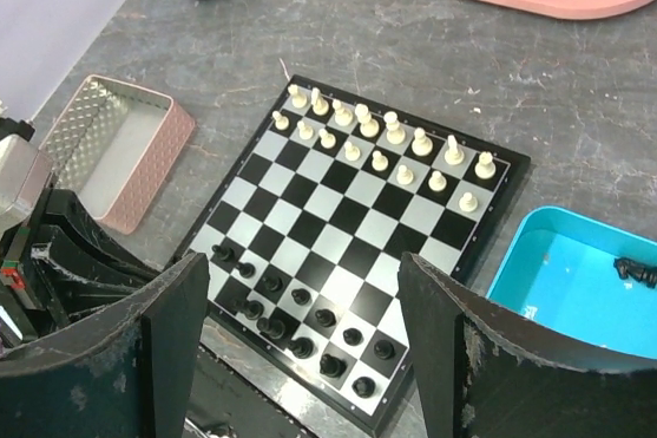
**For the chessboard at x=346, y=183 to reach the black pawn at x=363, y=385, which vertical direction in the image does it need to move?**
down

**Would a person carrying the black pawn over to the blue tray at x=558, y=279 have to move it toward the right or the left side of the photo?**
right

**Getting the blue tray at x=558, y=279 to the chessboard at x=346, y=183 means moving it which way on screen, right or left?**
left

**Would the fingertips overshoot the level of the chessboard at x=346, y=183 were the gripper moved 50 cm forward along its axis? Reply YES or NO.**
YES.

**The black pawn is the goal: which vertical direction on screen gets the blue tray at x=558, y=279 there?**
down

